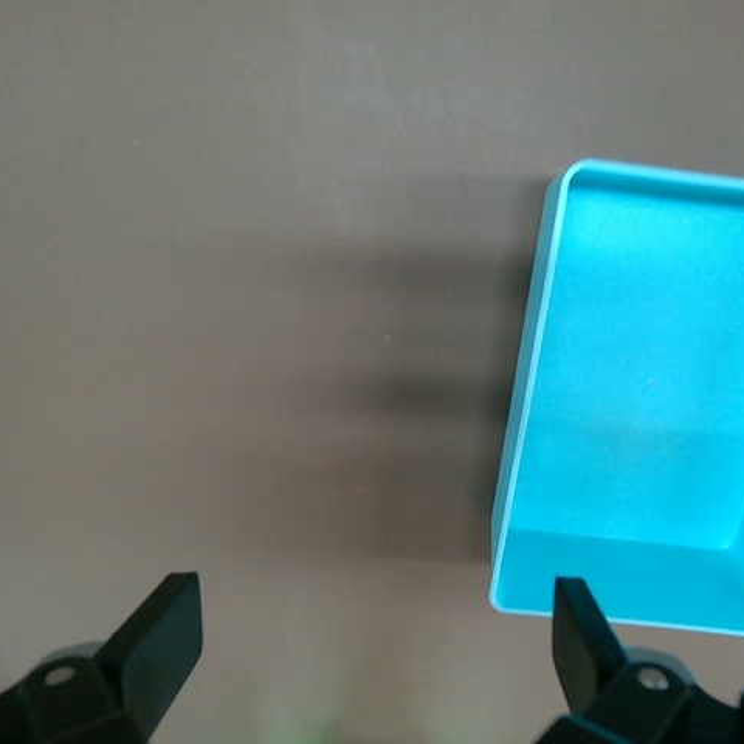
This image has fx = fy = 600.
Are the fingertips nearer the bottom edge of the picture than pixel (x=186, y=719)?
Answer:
No.
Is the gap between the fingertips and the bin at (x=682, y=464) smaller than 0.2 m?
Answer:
No.
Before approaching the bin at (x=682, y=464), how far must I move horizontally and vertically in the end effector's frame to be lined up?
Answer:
0.236 m right and 0.057 m down.
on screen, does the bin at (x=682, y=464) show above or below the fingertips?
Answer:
Above.
